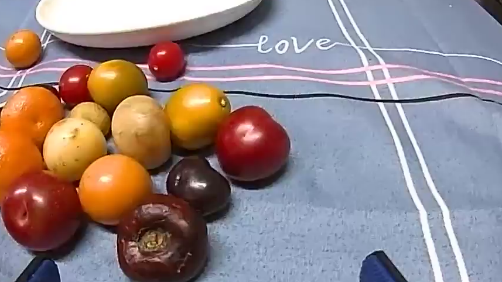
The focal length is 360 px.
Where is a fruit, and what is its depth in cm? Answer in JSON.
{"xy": [114, 185], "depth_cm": 16.3}
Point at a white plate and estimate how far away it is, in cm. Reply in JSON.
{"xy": [150, 0], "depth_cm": 38.7}
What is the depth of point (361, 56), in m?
0.26
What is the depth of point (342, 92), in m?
0.24
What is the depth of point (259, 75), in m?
0.27
